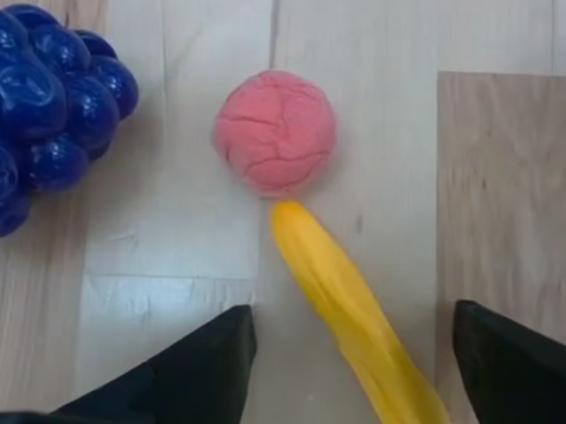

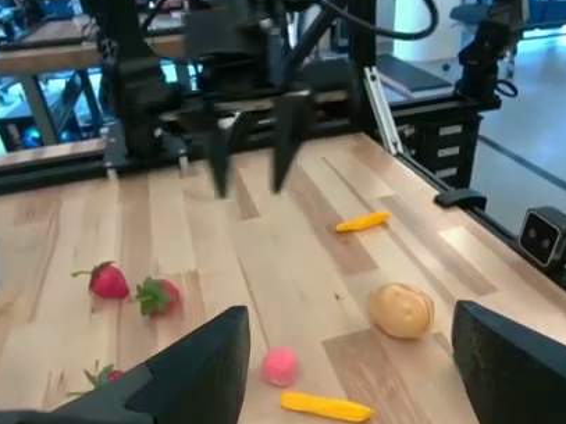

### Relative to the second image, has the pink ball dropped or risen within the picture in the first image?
risen

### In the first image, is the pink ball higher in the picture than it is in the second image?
yes

